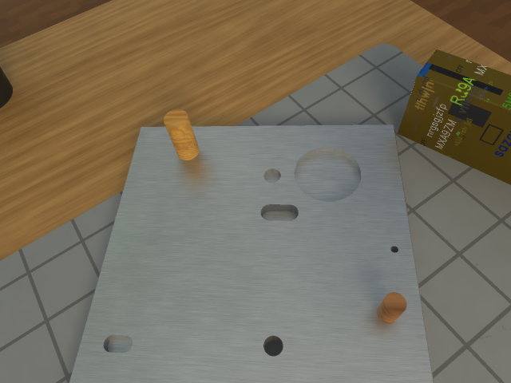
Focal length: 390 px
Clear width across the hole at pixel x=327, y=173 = 0.050 meters
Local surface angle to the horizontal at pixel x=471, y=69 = 0 deg
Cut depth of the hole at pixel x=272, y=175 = 0.006 meters
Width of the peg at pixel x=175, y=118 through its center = 0.018 meters
